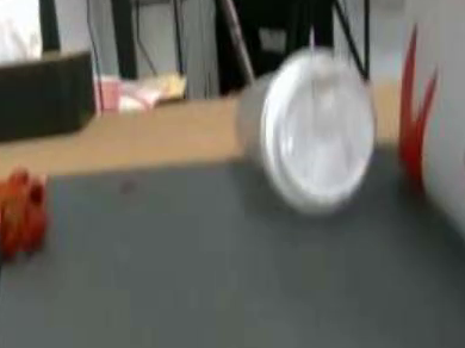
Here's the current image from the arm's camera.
width (the white lid at [320, 107]) (cm) = 8.5
